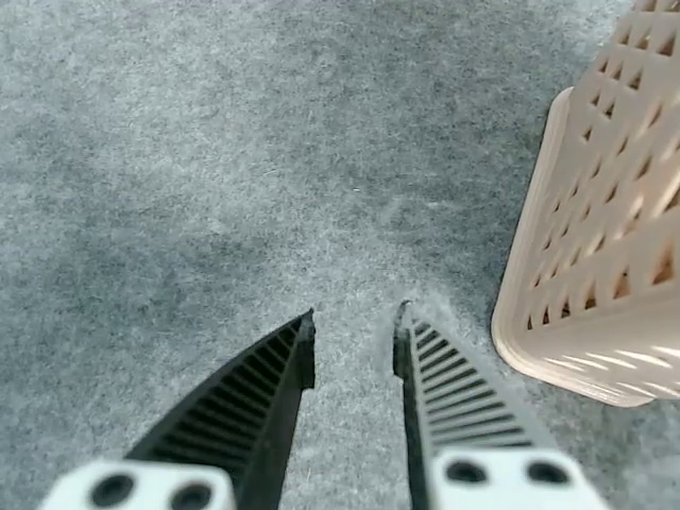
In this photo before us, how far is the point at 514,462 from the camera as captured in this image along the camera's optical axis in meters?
0.073

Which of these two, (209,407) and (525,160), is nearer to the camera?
(209,407)

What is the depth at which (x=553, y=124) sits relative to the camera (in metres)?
0.222

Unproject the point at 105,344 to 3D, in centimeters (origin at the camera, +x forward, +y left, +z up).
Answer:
(20.3, 9.8, -3.8)

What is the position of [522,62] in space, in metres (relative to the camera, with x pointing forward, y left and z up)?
(0.238, -0.091, 0.095)

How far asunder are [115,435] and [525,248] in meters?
0.185

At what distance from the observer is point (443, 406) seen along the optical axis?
0.092 m

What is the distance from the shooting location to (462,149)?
226 millimetres

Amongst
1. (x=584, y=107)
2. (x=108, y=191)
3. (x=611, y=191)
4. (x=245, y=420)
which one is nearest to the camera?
(x=245, y=420)

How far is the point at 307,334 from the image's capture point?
130 millimetres

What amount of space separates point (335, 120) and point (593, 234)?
13.2 cm

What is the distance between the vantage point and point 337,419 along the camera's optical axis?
193 mm

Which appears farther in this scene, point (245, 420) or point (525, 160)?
point (525, 160)

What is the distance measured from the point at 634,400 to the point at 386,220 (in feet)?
0.404

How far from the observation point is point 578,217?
0.513 ft

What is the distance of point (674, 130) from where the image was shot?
11.1 cm

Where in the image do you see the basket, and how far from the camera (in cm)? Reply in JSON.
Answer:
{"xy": [606, 244], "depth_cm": 12.8}

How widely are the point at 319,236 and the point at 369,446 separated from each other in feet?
0.296
